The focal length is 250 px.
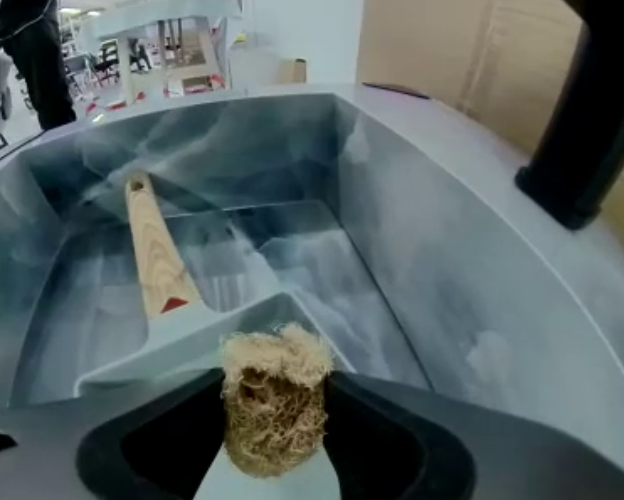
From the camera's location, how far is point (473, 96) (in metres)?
0.23

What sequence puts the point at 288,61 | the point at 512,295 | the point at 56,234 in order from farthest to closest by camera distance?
the point at 288,61 > the point at 56,234 > the point at 512,295

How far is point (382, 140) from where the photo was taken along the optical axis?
0.606 ft

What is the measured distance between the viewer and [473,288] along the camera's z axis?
13.0 centimetres

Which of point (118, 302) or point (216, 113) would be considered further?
point (216, 113)

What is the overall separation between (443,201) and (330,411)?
0.13 m

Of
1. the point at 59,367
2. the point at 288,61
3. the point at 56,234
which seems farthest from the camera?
the point at 288,61

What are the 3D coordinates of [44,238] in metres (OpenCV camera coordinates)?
(-0.288, -0.013, 0.186)

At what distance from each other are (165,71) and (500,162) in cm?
129.9

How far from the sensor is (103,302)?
18.3 centimetres

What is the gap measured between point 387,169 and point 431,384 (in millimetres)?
168

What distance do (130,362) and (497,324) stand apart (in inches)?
8.40

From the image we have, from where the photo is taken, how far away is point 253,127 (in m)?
0.23

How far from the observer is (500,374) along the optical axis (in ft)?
0.38

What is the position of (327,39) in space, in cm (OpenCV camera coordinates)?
(5.1, -52.3, 52.8)

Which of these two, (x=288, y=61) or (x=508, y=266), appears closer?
(x=508, y=266)

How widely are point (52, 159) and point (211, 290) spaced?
21.9cm

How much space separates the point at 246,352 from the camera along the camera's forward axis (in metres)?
0.09

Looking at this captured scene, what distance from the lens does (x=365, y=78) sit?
41.2cm

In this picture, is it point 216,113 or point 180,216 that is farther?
point 180,216

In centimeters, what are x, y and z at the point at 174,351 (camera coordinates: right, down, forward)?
(-9.1, 6.8, 14.6)

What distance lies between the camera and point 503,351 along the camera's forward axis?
11.3 cm

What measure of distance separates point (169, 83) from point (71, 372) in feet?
4.09
